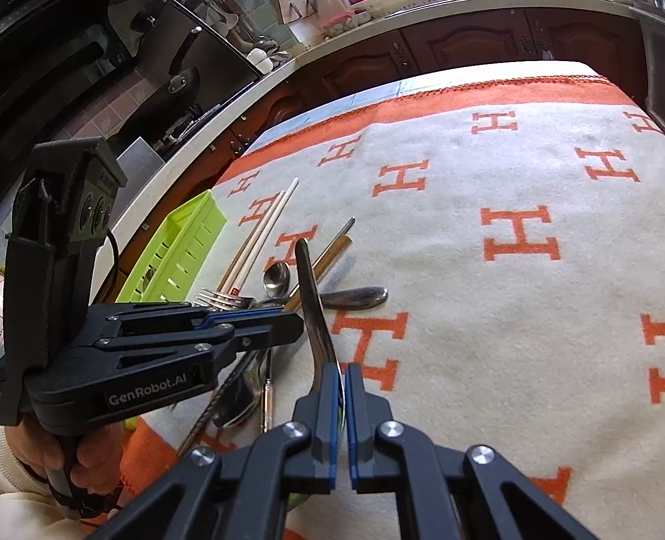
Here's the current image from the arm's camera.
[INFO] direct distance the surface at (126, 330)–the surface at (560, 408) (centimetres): 21
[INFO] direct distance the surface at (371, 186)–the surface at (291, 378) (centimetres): 17
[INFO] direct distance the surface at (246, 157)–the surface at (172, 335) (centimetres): 48
